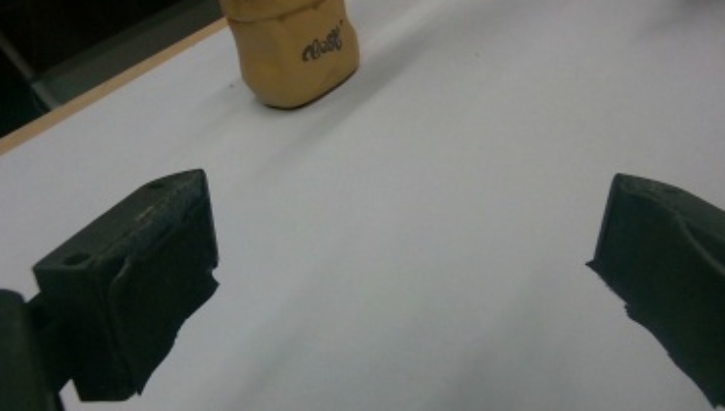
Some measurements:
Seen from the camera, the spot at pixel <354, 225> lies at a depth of 20.1 cm.
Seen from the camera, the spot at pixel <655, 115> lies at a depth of 20.9 cm.
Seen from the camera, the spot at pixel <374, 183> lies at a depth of 21.8 cm.
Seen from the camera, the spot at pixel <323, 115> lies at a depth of 27.9 cm.
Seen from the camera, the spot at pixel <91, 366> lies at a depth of 7.0 cm.
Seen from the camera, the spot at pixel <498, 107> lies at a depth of 24.3 cm.
